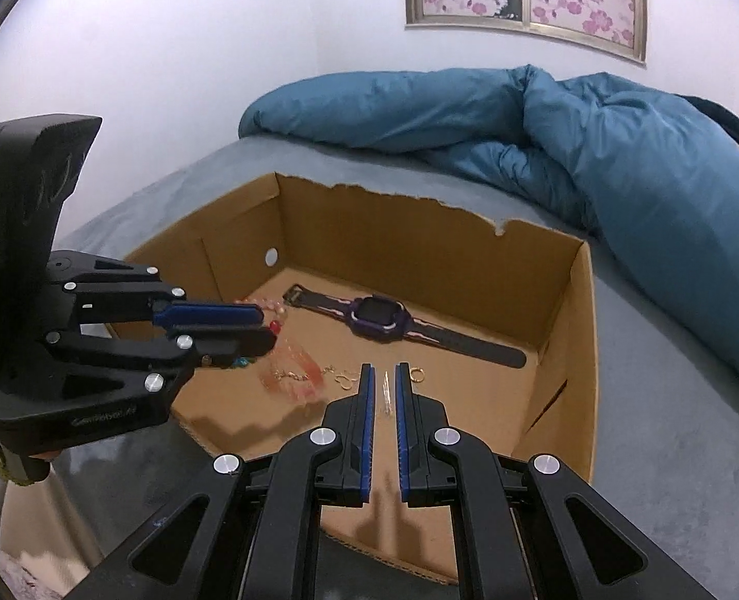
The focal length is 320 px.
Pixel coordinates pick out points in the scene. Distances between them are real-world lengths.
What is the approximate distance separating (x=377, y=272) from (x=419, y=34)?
6.061 feet

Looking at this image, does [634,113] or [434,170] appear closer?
[634,113]

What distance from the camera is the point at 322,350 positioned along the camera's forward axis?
26.5 centimetres

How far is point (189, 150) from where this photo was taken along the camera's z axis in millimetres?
1284

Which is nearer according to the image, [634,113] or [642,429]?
[642,429]

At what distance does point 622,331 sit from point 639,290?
10.7 cm

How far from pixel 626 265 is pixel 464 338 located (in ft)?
0.85

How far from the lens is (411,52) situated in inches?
56.62

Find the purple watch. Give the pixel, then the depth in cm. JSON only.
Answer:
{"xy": [379, 315], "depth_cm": 27.4}

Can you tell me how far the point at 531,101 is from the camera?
385mm

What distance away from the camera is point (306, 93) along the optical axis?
68.8 centimetres

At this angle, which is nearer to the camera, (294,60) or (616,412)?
(616,412)

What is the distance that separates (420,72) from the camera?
53.2 cm

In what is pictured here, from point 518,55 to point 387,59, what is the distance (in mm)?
788

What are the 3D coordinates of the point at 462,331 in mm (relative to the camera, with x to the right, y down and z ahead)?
(82, 28, 273)

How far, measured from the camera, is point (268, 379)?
0.24 metres

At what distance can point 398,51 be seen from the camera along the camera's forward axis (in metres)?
1.46

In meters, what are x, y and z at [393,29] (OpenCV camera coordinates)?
(0.111, -1.616, 1.374)
